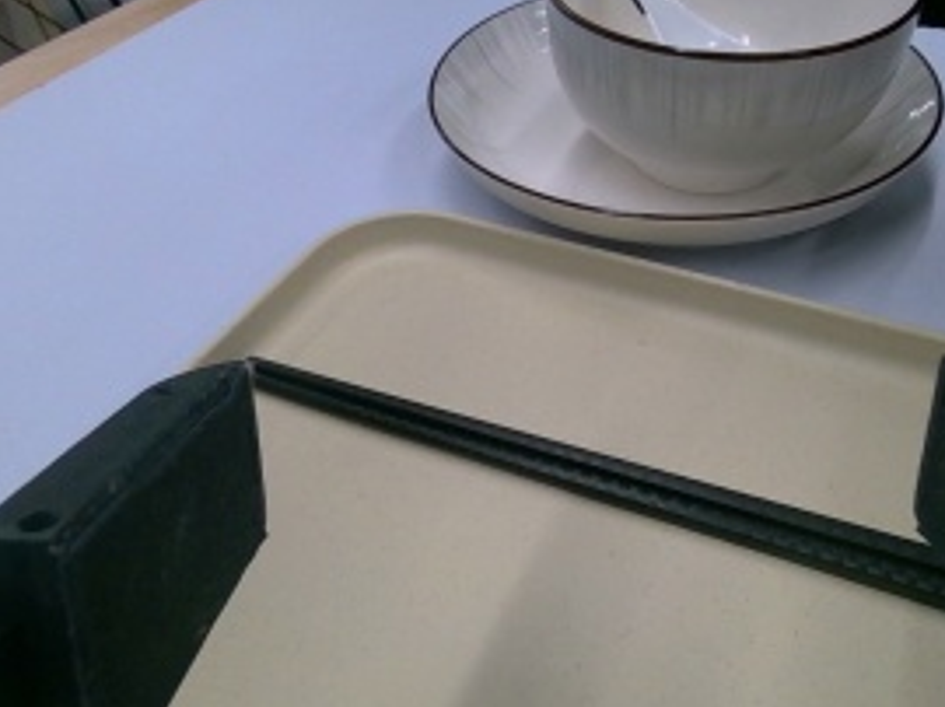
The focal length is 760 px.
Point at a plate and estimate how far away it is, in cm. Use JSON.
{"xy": [509, 124], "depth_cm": 29.1}
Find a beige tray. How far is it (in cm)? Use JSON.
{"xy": [477, 621], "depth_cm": 16.5}
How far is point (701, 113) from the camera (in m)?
0.208
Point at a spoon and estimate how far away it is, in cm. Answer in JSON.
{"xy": [684, 19], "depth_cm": 26.2}
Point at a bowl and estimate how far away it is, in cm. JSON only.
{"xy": [715, 113], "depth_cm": 20.7}
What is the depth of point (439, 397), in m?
0.210
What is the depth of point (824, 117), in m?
0.210
